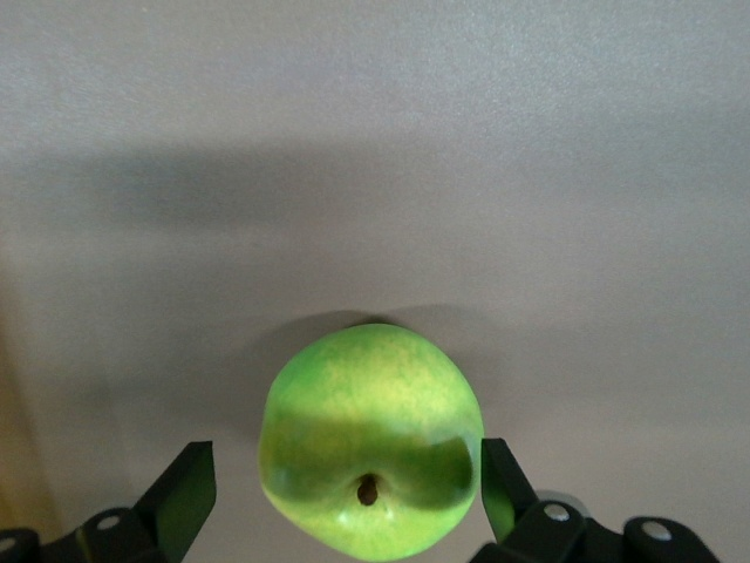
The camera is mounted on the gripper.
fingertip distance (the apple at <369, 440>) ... 1.3in.
